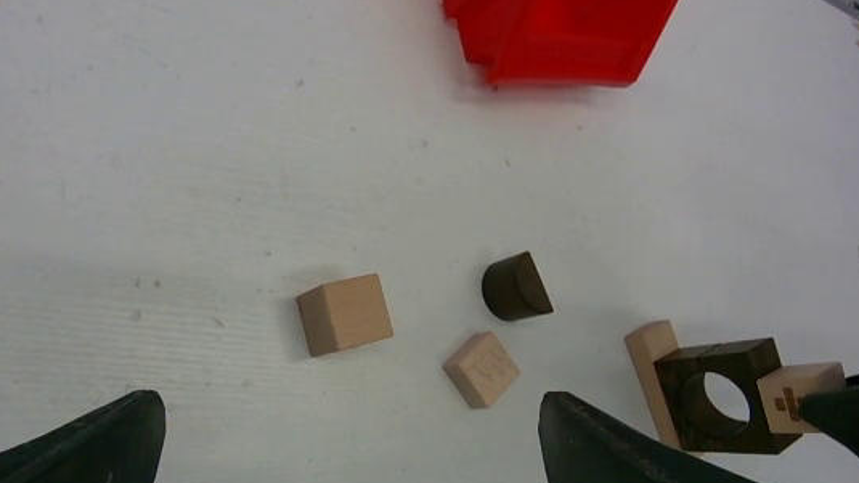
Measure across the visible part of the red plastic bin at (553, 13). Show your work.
Physical size ≈ 13.4 cm
Edges: (445, 13), (670, 13)
Apparent size = 670 - 445 = 225 px
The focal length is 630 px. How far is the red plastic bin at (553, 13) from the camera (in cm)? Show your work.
Distance from the camera = focal length × physical size / apparent size = 630 × 13.4 / 225 = 37.5 cm
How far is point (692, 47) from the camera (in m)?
0.497
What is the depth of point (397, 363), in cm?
32.0
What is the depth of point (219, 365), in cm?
27.5
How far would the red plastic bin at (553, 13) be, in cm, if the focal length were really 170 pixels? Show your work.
Distance from the camera = focal length × physical size / apparent size = 170 × 13.4 / 225 = 10.1 cm
